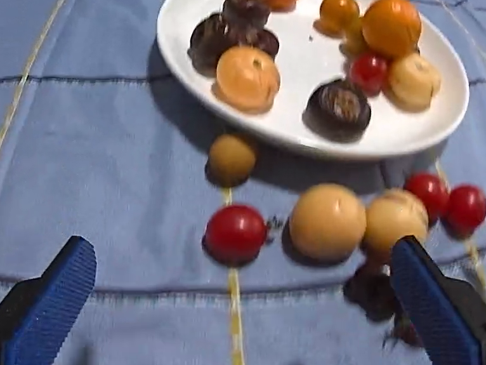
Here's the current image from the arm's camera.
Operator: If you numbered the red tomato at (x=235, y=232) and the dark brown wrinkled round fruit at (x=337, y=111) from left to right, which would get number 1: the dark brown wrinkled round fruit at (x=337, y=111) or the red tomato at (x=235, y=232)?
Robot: the red tomato
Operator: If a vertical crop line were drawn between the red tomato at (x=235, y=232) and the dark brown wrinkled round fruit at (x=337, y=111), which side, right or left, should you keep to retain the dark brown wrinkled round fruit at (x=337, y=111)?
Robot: right
